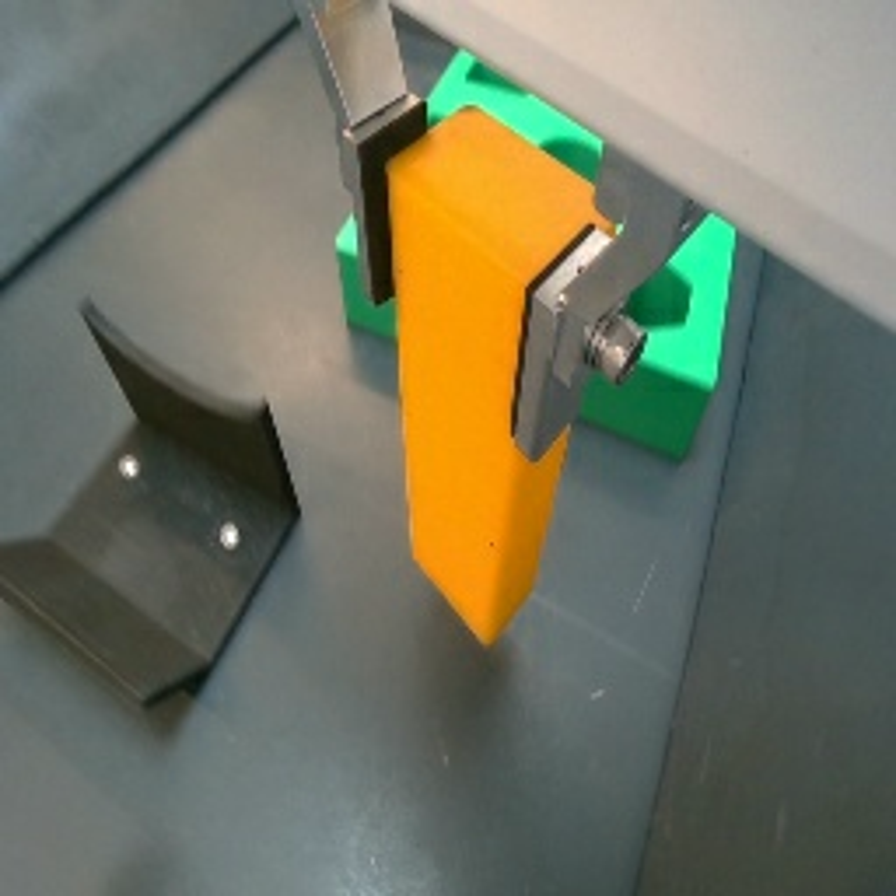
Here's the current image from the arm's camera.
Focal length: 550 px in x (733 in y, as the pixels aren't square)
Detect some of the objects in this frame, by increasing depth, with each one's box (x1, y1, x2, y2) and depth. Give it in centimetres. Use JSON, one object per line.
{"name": "black metal bracket", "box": [0, 304, 301, 704], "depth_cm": 29.1}
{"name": "green block with holes", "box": [336, 52, 735, 458], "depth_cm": 30.6}

